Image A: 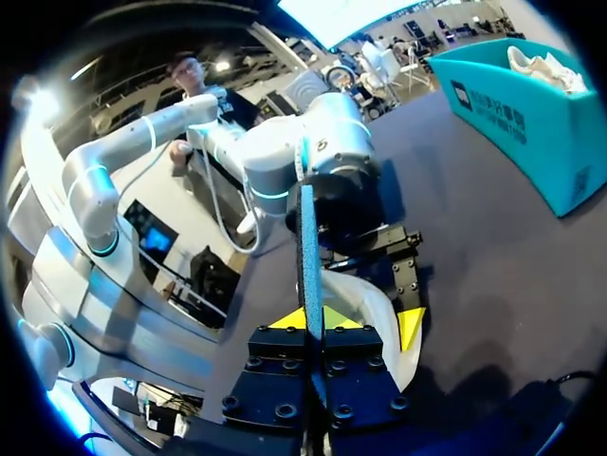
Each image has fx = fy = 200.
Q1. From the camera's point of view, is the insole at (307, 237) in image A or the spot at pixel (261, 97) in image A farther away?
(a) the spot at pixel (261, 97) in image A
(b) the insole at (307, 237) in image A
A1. a

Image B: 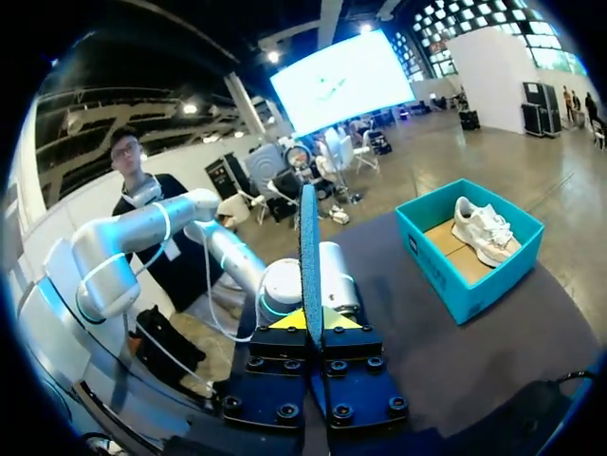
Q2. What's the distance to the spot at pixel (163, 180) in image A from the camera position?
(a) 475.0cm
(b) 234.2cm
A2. b

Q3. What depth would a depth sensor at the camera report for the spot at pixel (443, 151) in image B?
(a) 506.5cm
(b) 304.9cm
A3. b

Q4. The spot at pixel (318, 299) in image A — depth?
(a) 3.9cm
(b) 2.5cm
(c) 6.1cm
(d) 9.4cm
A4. d

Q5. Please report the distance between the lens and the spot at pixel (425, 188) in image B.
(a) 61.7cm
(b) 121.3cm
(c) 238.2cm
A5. c

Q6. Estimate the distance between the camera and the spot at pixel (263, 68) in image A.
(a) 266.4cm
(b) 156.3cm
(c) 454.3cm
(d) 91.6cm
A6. c

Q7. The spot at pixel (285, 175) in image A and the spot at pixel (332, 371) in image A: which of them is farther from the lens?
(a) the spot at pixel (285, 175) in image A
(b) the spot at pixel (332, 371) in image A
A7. a

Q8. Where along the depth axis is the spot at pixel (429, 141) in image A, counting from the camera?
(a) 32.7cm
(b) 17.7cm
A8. a

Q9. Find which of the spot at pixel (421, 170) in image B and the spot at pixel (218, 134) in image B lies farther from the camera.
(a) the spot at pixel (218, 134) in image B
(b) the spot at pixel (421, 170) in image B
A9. a

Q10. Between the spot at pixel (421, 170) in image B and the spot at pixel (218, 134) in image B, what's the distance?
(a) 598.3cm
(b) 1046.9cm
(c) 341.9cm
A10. a

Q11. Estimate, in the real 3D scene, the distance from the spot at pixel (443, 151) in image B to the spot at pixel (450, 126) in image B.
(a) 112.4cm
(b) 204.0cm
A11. b

